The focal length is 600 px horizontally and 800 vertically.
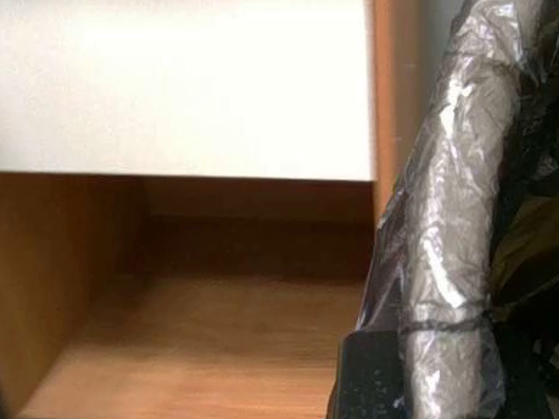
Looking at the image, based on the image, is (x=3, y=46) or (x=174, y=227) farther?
(x=174, y=227)

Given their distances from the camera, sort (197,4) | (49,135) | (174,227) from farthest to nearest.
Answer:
(174,227) → (49,135) → (197,4)

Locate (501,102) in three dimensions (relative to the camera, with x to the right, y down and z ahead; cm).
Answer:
(4.4, -1.6, 11.7)

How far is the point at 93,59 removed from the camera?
421 millimetres

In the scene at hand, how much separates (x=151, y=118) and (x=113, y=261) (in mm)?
352

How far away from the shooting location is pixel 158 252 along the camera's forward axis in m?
0.765

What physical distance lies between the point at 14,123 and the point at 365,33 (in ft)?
0.843

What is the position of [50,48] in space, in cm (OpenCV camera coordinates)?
(-14.5, -7.7, 42.5)

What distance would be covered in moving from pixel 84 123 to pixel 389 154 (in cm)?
21.2

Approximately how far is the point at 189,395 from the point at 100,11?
0.297 meters

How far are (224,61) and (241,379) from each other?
0.924 ft

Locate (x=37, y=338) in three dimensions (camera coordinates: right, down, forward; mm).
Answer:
(-233, 96, 627)

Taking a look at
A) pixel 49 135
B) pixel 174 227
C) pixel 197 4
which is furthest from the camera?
pixel 174 227

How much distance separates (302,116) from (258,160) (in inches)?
1.65

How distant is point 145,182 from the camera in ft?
2.668

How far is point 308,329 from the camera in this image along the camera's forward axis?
0.636 metres

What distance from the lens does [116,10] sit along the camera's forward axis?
1.313 feet

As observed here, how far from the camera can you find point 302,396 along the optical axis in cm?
57.3

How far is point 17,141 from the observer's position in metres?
0.468

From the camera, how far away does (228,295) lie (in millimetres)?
692

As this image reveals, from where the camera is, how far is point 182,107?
418mm
